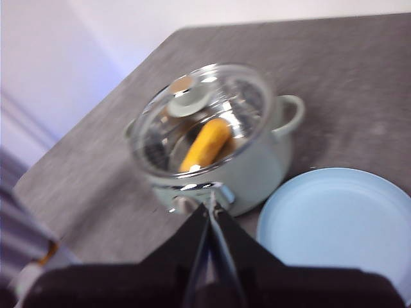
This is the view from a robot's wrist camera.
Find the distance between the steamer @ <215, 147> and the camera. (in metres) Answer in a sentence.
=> The steamer @ <215, 147> lies at roughly 0.479 metres from the camera.
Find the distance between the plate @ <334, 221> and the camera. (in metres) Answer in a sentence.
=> The plate @ <334, 221> lies at roughly 0.391 metres from the camera.
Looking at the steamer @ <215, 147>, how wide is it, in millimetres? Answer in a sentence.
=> The true width of the steamer @ <215, 147> is 225 millimetres.
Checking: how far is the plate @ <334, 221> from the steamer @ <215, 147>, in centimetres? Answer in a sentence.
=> The steamer @ <215, 147> lies at a distance from the plate @ <334, 221> of about 20.7 centimetres.
